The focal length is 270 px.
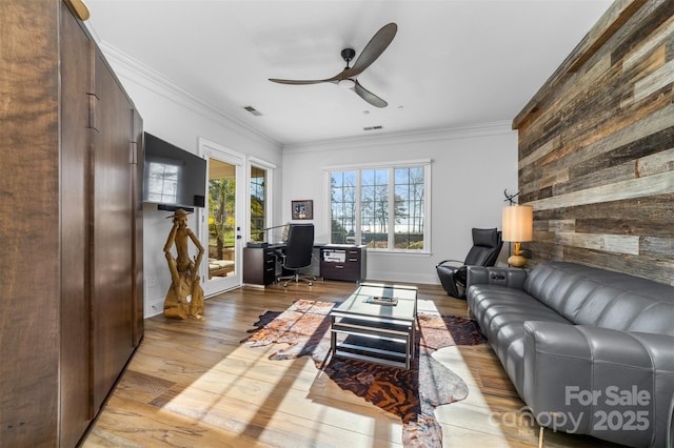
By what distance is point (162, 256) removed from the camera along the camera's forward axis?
3.30 meters

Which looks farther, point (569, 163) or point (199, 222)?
point (199, 222)

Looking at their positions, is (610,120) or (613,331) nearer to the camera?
(613,331)

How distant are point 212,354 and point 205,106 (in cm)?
335

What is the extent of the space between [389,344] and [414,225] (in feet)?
10.2

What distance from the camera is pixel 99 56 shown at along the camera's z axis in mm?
1524

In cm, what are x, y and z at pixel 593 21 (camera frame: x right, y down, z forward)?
(216, -171, 226)

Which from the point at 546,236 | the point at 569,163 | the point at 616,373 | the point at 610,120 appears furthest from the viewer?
the point at 546,236

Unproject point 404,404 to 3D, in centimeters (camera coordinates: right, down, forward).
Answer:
(42, 111, 165)

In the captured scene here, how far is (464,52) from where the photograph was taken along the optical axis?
2676 millimetres

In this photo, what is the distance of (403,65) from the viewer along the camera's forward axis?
2.93 meters

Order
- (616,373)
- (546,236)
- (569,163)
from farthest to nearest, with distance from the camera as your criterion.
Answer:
1. (546,236)
2. (569,163)
3. (616,373)

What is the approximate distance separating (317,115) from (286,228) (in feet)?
7.91

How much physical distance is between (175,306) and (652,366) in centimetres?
374

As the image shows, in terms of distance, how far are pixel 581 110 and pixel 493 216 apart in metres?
2.35

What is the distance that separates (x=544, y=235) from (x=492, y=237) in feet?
2.71

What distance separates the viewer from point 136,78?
9.75 ft

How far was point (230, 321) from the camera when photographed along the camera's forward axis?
304 centimetres

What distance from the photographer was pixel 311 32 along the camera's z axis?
7.80 feet

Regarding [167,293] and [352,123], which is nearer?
[167,293]

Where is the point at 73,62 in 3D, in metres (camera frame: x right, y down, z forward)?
(-1.23, -0.75, 1.25)

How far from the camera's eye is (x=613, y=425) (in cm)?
117

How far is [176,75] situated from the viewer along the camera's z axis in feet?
10.3
